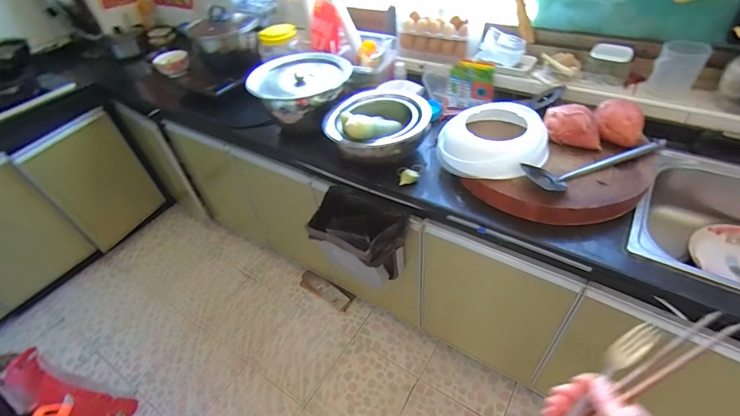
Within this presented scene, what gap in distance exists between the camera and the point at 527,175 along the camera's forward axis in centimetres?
76.0

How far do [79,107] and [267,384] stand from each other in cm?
130.9

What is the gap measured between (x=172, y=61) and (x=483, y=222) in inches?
53.64

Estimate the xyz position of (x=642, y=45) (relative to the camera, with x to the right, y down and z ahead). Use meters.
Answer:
(0.676, -0.404, 0.905)

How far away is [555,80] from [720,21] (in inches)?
14.02

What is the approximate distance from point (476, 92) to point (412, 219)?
0.449 metres

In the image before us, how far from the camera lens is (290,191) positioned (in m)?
1.620

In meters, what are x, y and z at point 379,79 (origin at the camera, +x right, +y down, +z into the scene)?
(0.029, -0.392, 1.112)

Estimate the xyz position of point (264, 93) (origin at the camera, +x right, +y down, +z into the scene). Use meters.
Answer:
(-0.304, -0.329, 1.046)

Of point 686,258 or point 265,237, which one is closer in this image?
point 686,258

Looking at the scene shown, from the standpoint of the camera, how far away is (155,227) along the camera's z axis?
187.5 centimetres

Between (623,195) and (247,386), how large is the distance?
129.7cm

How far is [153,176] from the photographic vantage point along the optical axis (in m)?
1.805

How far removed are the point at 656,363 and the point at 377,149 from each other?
684mm

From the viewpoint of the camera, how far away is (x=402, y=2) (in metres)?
1.160

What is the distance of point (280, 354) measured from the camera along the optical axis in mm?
1383

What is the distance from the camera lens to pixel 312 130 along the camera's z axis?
1096mm

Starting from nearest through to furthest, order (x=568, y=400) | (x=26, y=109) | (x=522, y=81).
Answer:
1. (x=568, y=400)
2. (x=522, y=81)
3. (x=26, y=109)

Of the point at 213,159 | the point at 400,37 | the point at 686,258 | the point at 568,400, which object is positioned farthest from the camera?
the point at 213,159

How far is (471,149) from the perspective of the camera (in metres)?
0.813

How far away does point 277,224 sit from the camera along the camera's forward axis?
171.5 centimetres

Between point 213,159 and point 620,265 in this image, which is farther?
point 213,159

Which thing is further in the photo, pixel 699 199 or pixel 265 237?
pixel 265 237
